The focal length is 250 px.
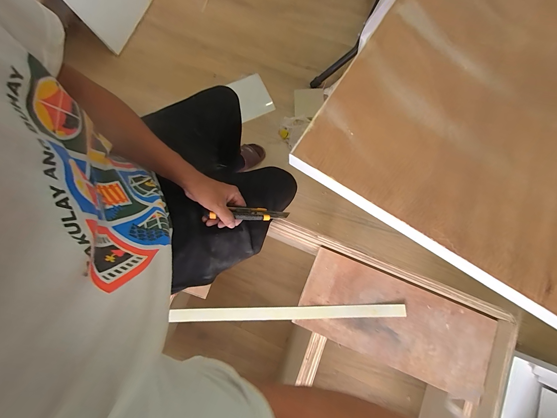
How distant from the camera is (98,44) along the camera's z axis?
1180mm

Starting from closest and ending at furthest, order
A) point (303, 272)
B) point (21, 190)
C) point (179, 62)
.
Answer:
1. point (21, 190)
2. point (303, 272)
3. point (179, 62)

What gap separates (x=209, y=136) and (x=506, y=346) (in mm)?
835

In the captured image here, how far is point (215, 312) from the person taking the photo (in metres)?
0.632

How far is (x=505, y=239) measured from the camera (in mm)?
193

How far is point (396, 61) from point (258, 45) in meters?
1.260

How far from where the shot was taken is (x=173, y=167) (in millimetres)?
456

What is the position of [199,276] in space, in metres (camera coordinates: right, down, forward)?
(-0.160, 0.136, 0.511)

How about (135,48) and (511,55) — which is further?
(135,48)

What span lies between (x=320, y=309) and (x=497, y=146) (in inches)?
20.34

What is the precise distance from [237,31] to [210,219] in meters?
1.202

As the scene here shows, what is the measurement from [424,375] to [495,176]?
597 mm

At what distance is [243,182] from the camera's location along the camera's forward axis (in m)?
0.576

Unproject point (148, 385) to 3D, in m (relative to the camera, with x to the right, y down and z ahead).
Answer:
(-0.089, 0.121, 0.173)

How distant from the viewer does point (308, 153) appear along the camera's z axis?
21.1 centimetres

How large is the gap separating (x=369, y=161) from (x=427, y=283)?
0.542 metres

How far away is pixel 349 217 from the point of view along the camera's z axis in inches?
43.31

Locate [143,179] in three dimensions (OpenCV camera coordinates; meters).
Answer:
(-0.238, -0.052, 0.447)

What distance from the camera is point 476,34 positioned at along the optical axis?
0.772 feet

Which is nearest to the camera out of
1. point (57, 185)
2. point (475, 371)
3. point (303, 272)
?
point (57, 185)

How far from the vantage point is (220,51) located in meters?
1.271

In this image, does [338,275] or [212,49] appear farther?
[212,49]

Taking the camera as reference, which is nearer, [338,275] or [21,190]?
[21,190]
